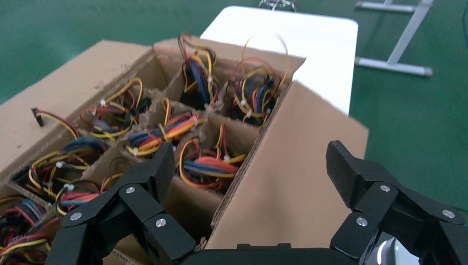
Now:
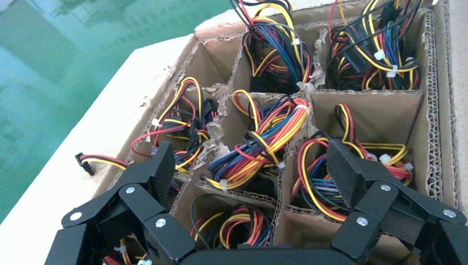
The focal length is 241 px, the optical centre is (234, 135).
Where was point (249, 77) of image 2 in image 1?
[181, 91]
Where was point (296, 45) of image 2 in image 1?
[209, 82]
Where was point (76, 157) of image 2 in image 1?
[32, 110]
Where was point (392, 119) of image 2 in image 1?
[249, 141]
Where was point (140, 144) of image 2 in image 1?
[86, 114]
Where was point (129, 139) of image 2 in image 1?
[79, 108]
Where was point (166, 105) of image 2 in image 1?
[114, 93]
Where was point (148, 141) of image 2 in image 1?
[93, 114]
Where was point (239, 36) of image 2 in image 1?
[182, 61]
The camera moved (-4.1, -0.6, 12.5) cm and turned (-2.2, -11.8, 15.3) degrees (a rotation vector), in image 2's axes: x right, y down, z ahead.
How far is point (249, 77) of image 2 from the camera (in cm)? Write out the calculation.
Match in image 1: (181, 91)
Lens distortion: small
Without the rotation = (181, 91) rotated by (2.2, 11.8, -15.3) degrees = (220, 92)
Shift in x = 220 - 249 = -29 px
Pixels from centre = 220 - 234 = -14 px
Depth = (focal length * move right - pixels from centre * move ahead) / shift = (241 * (-4.1) - (-14) * 12.5) / (-29) = (-988.1 - (-175)) / (-29) = -813.1 / (-29) = 28.0 cm
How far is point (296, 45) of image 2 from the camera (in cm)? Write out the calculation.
Match in image 1: (209, 82)
Lens distortion: small
Without the rotation = (209, 82) rotated by (2.2, 11.8, -15.3) degrees = (244, 75)
Shift in x = 244 - 296 = -52 px
Pixels from centre = 244 - 234 = 10 px
Depth = (focal length * move right - pixels from centre * move ahead) / shift = (241 * (-4.1) - 10 * 12.5) / (-52) = (-988.1 - 125) / (-52) = -1113.1 / (-52) = 21.4 cm
